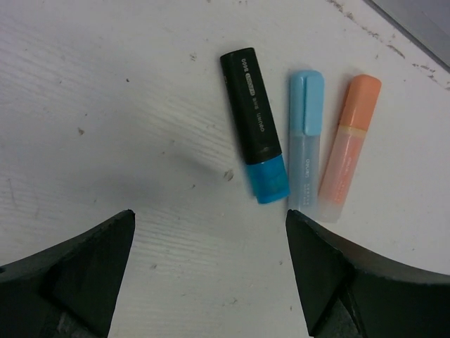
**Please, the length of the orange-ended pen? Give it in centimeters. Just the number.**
11.6

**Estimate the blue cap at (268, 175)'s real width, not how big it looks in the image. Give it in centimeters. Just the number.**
2.6

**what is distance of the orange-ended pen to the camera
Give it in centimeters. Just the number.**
20.2

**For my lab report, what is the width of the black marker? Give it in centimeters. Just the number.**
2.4

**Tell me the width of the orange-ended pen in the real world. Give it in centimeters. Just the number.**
2.1

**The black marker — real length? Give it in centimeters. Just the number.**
10.2

